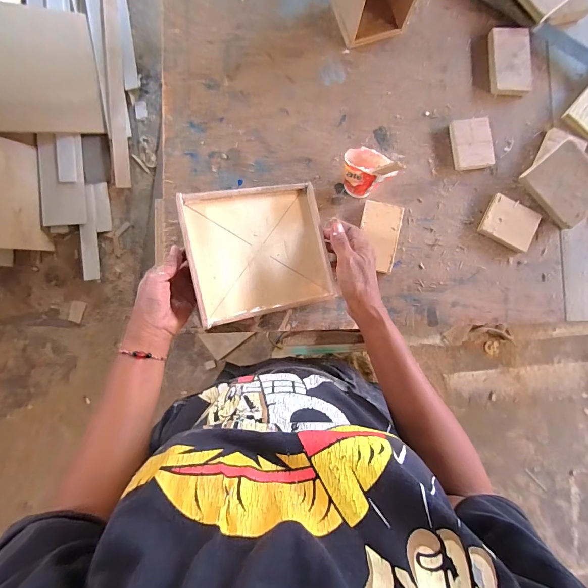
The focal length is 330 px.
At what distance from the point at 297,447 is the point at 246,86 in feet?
1.590

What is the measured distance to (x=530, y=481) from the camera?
1366 millimetres

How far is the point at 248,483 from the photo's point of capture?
22.2cm

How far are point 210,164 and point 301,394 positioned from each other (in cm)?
34.3

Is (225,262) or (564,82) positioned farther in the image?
(564,82)

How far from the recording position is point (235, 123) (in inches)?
18.77

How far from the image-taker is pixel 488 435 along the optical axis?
1360 millimetres

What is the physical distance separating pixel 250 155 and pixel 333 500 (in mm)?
433

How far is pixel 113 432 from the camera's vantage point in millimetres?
340

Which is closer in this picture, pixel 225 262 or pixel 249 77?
pixel 225 262

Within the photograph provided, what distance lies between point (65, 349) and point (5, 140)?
30.06 inches

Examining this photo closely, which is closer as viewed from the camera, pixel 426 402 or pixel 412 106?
pixel 426 402

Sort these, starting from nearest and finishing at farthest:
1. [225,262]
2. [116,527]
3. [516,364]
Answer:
[116,527]
[225,262]
[516,364]

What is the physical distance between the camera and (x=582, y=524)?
1.386 metres

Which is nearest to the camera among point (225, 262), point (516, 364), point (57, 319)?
point (225, 262)

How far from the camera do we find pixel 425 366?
1.339 metres

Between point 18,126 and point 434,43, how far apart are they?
1378mm

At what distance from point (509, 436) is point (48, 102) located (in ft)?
7.295

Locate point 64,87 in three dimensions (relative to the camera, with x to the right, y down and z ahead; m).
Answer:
(-0.856, -0.771, 1.231)

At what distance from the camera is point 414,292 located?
475 millimetres

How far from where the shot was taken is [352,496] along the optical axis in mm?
212

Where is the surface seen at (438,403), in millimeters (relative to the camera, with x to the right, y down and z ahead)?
(149, 113, 340)

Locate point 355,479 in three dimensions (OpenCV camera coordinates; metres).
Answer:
(0.041, 0.122, 0.217)
